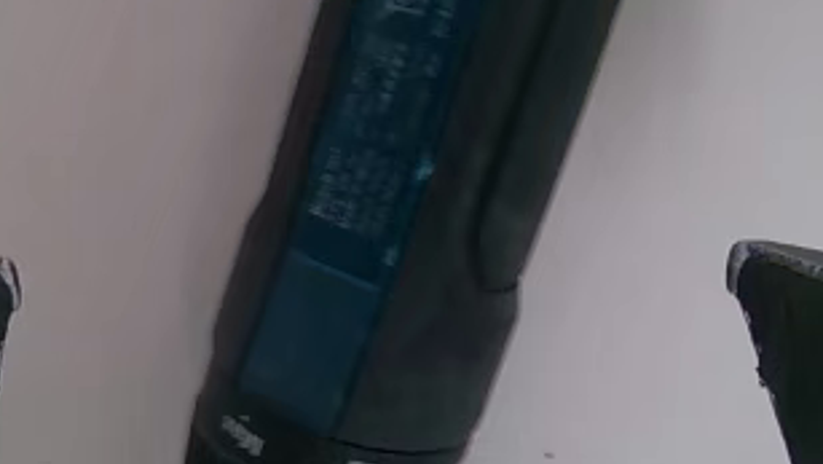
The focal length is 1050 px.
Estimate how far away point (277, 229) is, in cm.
13.2
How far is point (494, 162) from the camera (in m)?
0.124
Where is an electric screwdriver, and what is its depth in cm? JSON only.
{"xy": [481, 36], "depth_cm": 11.9}
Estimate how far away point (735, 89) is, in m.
0.135
